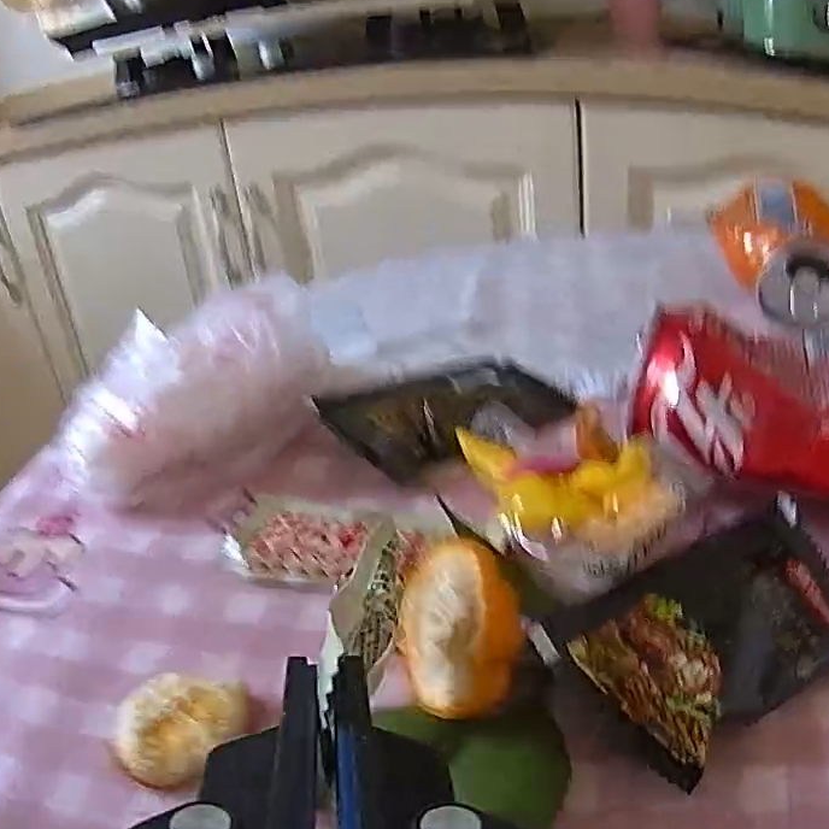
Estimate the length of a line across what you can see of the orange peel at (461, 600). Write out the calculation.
True size ≈ 4.0 cm
Edge pixels: (461, 536), (461, 718)
Size in pixels = 718 - 536 = 182 px
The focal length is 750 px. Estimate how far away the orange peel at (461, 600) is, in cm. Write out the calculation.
Distance from the camera = focal length × true size / size in pixels = 750 × 4.0 / 182 = 16.5 cm
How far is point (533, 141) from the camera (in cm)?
69.6
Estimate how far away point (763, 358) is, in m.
0.213
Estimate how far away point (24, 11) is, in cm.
131.7
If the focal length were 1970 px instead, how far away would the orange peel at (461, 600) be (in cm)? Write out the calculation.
Distance from the camera = focal length × true size / size in pixels = 1970 × 4.0 / 182 = 43.3 cm
